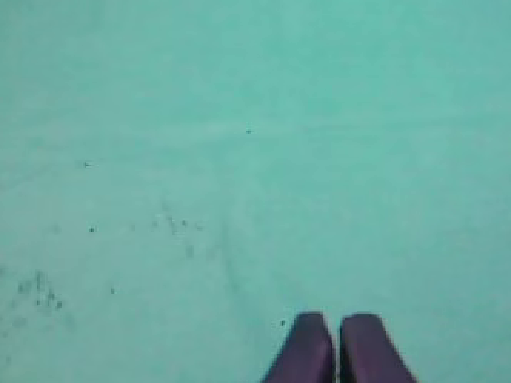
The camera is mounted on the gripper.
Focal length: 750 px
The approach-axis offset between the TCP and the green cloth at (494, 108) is 10.0 inches.
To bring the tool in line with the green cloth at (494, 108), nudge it right.
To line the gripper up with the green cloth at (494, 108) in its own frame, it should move 3.5 inches to the right and 2.7 inches down.
